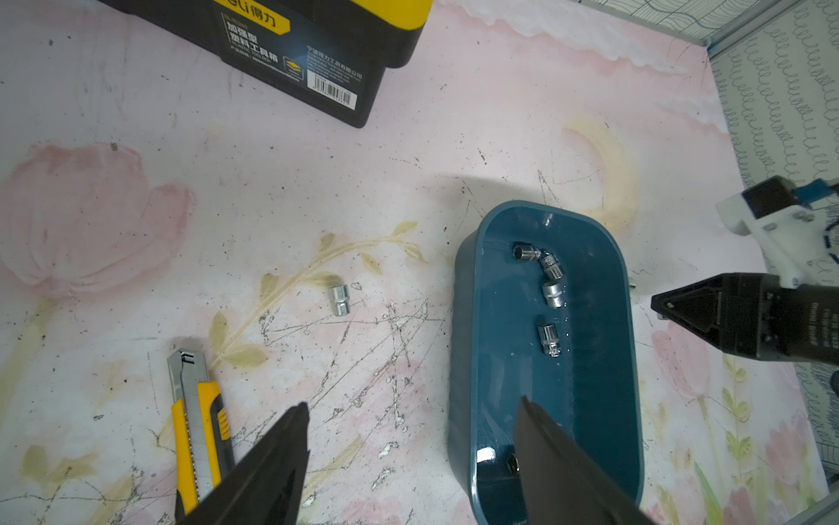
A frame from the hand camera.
Operator: Does the TCP fall short of the small socket at (339, 292) after 0.2 m along its heading?
Robot: No
Operator: Which way is the small socket at (339, 292) from the fingertips, left or right, and how far?
Robot: 0.061 m left
